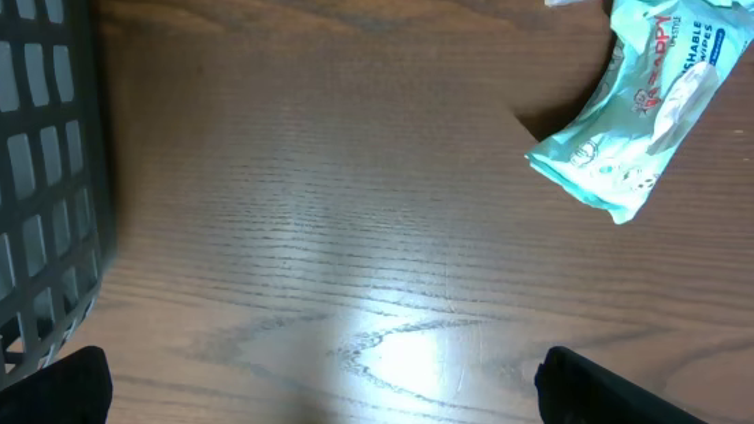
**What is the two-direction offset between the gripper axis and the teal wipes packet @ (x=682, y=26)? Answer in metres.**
0.163 metres right, 0.062 metres up.

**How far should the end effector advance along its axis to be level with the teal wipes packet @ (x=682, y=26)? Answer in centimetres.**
About 14.4 centimetres.

